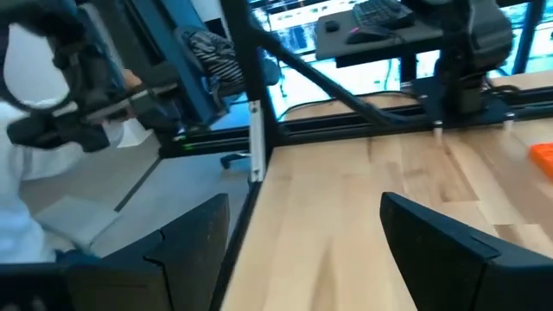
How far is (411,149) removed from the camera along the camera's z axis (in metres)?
0.477

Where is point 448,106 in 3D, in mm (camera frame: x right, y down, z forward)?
(301, -89, 501)

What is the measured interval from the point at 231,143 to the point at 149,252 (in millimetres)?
564

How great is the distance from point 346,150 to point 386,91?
237mm

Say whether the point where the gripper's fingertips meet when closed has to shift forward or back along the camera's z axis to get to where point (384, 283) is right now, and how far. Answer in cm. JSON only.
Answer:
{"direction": "forward", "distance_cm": 19.2}

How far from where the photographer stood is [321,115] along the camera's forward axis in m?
0.640

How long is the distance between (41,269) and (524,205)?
17.77 inches

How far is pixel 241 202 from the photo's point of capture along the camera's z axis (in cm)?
46.8

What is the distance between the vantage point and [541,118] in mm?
463

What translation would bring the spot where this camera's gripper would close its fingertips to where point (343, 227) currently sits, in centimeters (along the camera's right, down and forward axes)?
(7.2, 7.8, 26.8)

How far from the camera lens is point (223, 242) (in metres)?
0.096

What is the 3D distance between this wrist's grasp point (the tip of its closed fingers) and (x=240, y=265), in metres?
0.290

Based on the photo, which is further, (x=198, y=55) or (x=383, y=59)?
(x=198, y=55)

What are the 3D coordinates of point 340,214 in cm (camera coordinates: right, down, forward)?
(8.3, 8.3, 39.7)

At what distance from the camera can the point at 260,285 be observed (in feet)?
1.093

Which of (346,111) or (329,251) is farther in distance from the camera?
(346,111)

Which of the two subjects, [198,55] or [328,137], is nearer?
[328,137]

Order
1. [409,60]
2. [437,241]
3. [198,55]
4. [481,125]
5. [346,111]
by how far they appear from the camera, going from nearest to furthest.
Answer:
[437,241] < [481,125] < [346,111] < [409,60] < [198,55]

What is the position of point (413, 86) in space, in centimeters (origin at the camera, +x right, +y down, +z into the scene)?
(28.9, -15.2, 61.3)

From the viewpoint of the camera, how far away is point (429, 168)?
43.1cm

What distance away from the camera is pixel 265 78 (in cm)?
50.6

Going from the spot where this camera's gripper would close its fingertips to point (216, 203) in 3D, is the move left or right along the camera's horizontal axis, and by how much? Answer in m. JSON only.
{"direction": "left", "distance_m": 0.033}

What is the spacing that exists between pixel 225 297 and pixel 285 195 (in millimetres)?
179

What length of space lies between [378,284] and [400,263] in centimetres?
24.4

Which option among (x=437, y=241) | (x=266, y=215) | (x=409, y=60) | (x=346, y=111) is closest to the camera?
(x=437, y=241)

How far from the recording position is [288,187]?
472 mm

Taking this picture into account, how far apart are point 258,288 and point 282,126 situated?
331 millimetres
